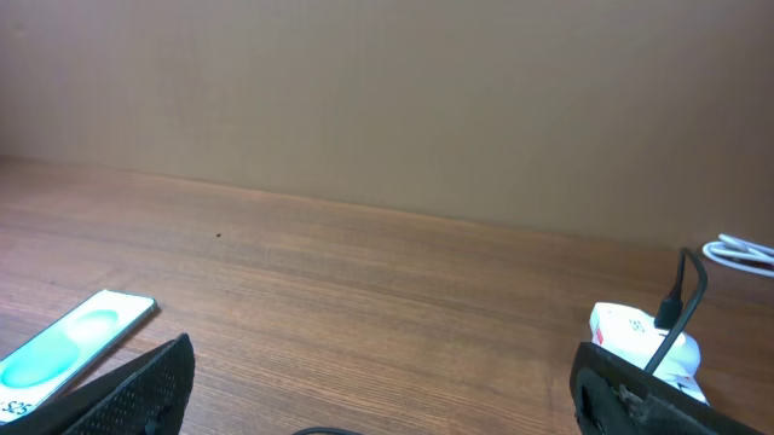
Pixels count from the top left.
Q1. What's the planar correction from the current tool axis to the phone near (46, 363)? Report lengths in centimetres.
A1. 27.8 centimetres left, then 17.2 centimetres down.

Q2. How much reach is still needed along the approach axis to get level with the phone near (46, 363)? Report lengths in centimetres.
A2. Approx. 16.7 centimetres.

